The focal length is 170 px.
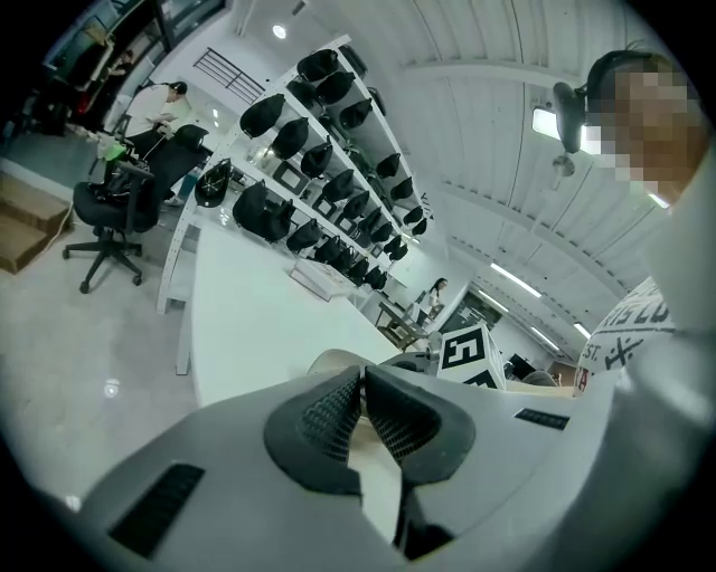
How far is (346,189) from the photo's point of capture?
979 mm

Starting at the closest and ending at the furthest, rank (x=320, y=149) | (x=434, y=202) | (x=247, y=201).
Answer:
(x=247, y=201) < (x=320, y=149) < (x=434, y=202)

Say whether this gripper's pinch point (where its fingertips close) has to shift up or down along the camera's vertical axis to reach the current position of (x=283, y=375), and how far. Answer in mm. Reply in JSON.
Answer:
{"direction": "down", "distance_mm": 85}

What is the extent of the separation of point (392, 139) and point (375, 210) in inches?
22.75

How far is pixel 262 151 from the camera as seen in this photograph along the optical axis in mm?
658

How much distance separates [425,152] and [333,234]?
6.929 ft

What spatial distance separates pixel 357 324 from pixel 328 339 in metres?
0.21

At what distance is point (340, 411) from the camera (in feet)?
0.24

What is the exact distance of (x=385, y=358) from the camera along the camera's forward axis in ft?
1.58

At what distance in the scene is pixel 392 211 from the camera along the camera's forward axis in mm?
1836

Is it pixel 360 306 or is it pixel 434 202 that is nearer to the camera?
pixel 360 306

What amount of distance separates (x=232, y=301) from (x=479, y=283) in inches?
197.33

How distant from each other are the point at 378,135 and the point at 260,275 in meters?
1.33

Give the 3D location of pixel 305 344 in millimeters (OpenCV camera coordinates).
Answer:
(-106, 124, 320)

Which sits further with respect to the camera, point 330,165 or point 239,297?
point 330,165

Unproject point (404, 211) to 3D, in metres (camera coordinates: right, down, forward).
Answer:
(0.608, -0.953, 2.116)

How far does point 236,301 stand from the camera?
28.3 cm

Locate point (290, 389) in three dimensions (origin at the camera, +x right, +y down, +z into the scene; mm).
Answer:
(-31, 49, 67)

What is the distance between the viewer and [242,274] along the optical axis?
371mm

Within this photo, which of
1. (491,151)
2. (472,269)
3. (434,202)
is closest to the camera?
(491,151)

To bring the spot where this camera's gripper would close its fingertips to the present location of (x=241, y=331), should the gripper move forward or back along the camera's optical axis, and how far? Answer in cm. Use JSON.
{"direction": "forward", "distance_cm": 12.4}

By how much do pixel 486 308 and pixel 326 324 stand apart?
4.79m

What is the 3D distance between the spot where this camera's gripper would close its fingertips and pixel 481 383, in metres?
0.12

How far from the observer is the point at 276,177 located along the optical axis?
2.892 feet

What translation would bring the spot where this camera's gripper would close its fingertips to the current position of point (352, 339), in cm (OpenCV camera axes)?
(-2.5, 10.8, 35.9)

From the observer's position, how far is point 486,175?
5.643ft

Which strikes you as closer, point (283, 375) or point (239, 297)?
point (283, 375)
